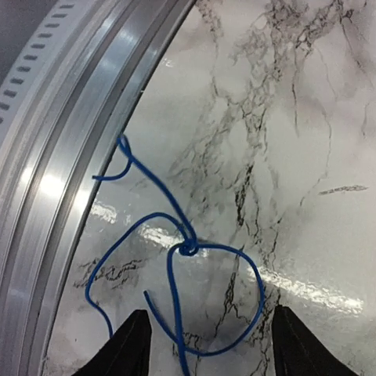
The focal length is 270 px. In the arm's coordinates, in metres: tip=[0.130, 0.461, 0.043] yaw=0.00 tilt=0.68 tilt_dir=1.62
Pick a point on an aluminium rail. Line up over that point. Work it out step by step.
Aluminium rail: pixel (44, 156)
Spot straight below the gripper: (215, 307)
Error right in the picture: about -0.103 m
Error up in the picture: about 0.082 m
Picture right, in the arm's axes = (cos(yaw), sin(yaw)) = (cos(0.00), sin(0.00)) = (1.000, 0.000)
Picture up, in the arm's axes = (-sin(yaw), cos(yaw)) = (0.000, 1.000)
Move = error right * picture right + error up * picture up = -0.103 * (1.000, 0.000) + 0.082 * (0.000, 1.000) = (-0.103, 0.082) m
Target = tip + move = (0.130, 0.461) + (-0.103, 0.082) = (0.027, 0.543) m
Length of the move = sqrt((-0.103)^2 + 0.082^2) = 0.132 m
Lined up already (within 0.02 m)? 0.132 >= 0.02, so no
